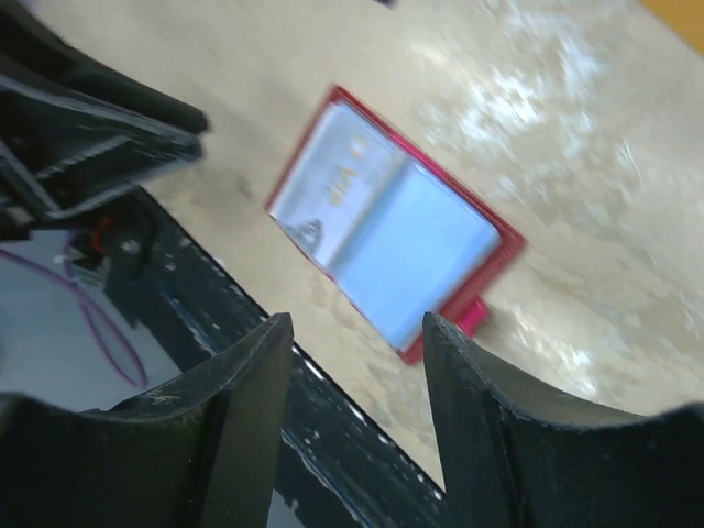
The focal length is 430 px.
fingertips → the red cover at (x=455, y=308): 10.9 cm
